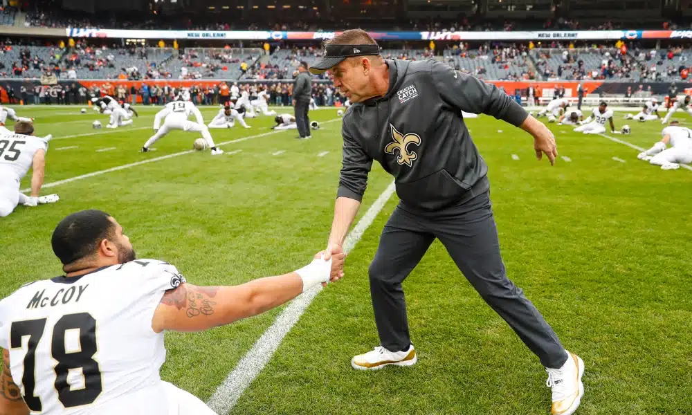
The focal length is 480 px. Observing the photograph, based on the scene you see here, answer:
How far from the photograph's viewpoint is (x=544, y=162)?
1168 centimetres

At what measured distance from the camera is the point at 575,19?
59.3m

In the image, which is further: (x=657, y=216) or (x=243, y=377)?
(x=657, y=216)

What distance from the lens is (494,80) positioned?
45.8 m

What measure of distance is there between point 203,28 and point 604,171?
61.7 metres

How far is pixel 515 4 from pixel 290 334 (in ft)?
223

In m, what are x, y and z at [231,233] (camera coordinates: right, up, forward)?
(-1.48, -0.34, 6.16)

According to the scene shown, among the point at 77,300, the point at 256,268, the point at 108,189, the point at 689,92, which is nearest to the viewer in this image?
the point at 77,300

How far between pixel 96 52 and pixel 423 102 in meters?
61.2

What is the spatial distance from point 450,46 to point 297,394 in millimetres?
62765

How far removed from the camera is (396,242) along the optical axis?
3033 mm

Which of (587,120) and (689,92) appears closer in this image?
(587,120)

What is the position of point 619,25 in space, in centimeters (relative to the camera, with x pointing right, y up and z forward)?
(3275, 2174, 5694)

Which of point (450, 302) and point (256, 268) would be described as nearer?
point (450, 302)

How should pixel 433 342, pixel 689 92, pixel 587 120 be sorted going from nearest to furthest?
1. pixel 433 342
2. pixel 587 120
3. pixel 689 92

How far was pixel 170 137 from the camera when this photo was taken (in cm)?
1694

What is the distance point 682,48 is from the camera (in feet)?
171

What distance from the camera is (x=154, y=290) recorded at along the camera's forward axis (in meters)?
1.79

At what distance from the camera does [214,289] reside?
192 centimetres

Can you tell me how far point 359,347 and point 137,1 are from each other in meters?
74.2

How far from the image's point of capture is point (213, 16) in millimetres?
65750

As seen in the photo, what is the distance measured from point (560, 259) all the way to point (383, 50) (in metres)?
56.5

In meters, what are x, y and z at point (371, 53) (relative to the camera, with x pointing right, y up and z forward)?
(0.14, 0.84, 2.61)
